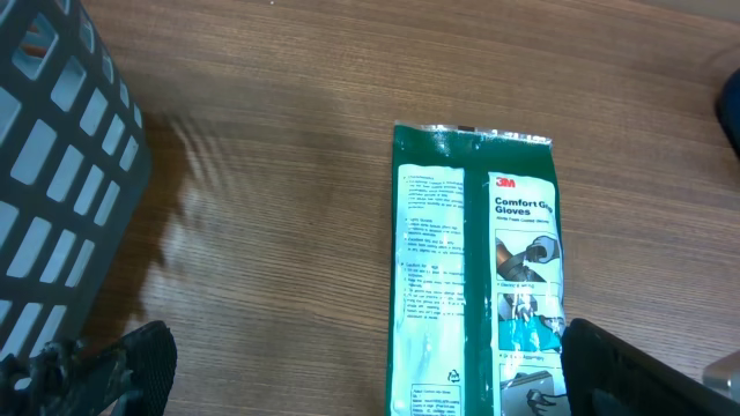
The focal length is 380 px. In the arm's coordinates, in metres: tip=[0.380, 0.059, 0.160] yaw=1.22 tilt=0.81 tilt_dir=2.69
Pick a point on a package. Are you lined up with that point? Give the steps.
Package: pixel (476, 322)
Spot straight below the gripper: (344, 344)
Offset right in the picture ≈ 0.089 m
Offset up in the picture ≈ 0.015 m
Picture right, in the arm's axes = (cos(yaw), sin(yaw)) = (cos(1.22), sin(1.22)) = (0.344, 0.939)
Picture up, in the arm's axes = (-sin(yaw), cos(yaw)) = (-0.939, 0.344)
Move = offset right × picture right + offset up × picture up = 0.089 × (0.344, 0.939) + 0.015 × (-0.939, 0.344) = (0.017, 0.089) m
New position = tip + move = (0.380, 0.059) + (0.017, 0.089) = (0.397, 0.148) m
Distance to move = √(0.017² + 0.089²) = 0.091 m
Lined up (within 0.02 m)? 0.091 ≥ 0.02, so no
